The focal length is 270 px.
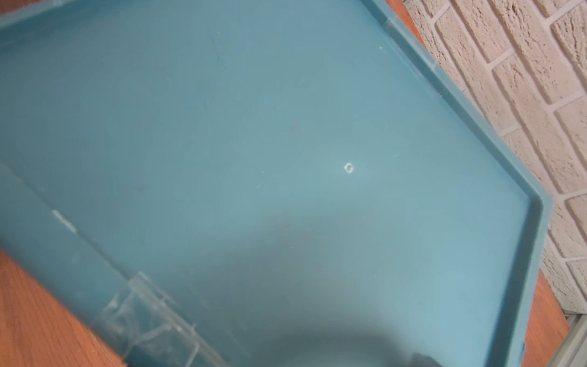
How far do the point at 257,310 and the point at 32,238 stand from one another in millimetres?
61

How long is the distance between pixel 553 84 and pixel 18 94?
2.159 ft

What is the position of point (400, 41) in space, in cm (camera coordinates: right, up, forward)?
(6.4, 7.9, 17.4)

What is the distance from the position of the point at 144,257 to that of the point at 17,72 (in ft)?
0.22

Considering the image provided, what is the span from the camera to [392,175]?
13.1 centimetres

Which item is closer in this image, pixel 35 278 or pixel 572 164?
pixel 35 278

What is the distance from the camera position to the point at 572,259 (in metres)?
0.51

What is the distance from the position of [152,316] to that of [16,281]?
26.3 cm

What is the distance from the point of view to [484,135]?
0.17 meters

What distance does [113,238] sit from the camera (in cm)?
7.5

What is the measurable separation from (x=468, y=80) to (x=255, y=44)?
0.60m

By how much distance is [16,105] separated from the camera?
0.08m

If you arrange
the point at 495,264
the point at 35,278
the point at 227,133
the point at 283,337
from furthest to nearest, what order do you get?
the point at 495,264 → the point at 227,133 → the point at 283,337 → the point at 35,278

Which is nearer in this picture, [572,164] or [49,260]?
[49,260]

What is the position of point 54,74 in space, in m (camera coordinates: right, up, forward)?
(-0.076, 0.032, 0.087)

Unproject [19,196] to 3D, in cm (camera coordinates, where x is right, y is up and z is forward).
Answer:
(-6.8, -0.3, 6.5)

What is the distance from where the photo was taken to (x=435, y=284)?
0.378 ft

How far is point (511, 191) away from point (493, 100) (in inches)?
19.14

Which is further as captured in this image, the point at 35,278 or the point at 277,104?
the point at 277,104

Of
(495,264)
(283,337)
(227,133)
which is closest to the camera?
(283,337)

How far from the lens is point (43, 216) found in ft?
0.21

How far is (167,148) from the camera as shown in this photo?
93 mm

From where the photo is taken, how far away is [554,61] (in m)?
0.47
